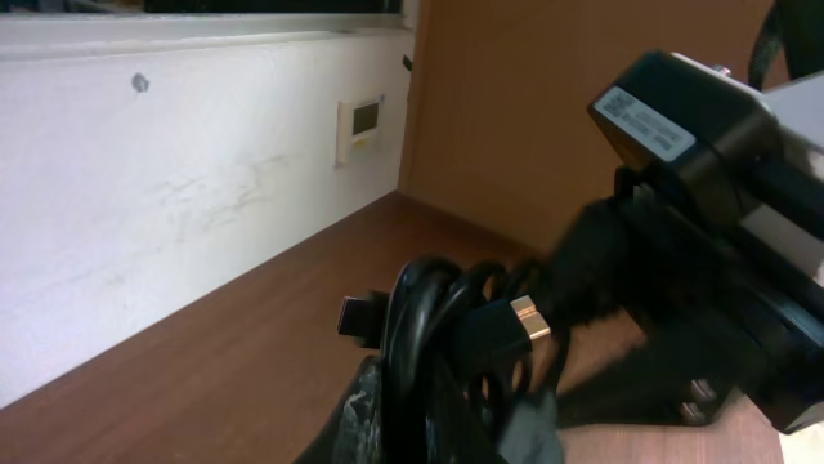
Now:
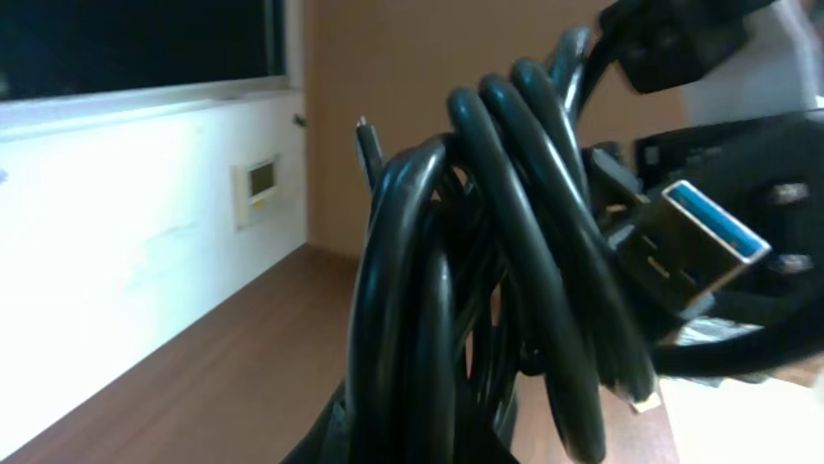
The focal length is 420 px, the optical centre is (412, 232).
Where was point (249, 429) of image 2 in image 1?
[328, 358]
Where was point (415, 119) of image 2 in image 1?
[531, 72]
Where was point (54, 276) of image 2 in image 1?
[176, 186]
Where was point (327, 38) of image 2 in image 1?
out of view
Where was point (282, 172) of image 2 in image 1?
[385, 114]
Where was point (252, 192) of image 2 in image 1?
[354, 131]
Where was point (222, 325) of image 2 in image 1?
[311, 257]
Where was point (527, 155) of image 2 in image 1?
moved
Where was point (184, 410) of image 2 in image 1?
[273, 329]
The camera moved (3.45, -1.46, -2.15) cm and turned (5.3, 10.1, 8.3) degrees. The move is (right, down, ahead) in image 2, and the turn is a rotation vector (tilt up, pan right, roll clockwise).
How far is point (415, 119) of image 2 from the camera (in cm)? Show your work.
Match in image 1: (531, 72)
Lens distortion: small
Corrected for the turn = (531, 72) rotated by (-5.3, -10.1, -8.3) degrees = (432, 110)
Shift in x = 432 - 415 = 17 px
Pixels from centre = 432 - 412 = 20 px
Depth = (focal length * move right - pixels from centre * move ahead) / shift = (420 * 3.45 - 20 * (-2.15)) / 17 = (1449 - (-43)) / 17 = 1492 / 17 = 87.8 cm
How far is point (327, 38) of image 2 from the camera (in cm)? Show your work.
Match in image 1: out of view, so can't triangulate
Depth by eye: about 87.0 cm
